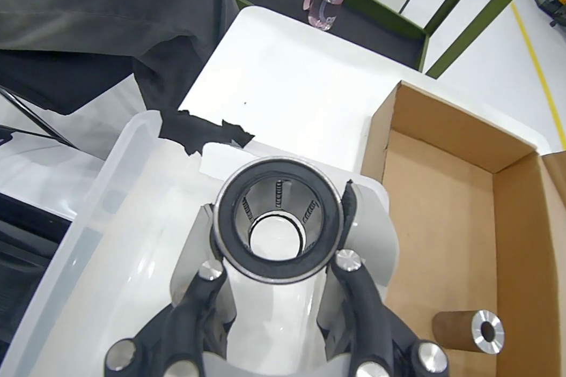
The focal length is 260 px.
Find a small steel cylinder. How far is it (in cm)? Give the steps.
Position in the image: (479, 332)
Edge pixels: (468, 311), (468, 350)
Apparent size = 350 − 311 = 39 px
Real size ≈ 3.6 cm
Depth = focal length × real size / apparent size = 260 × 3.6 / 39 = 24.0 cm
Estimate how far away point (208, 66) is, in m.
0.34
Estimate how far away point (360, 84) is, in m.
0.39
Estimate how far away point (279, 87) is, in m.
0.35
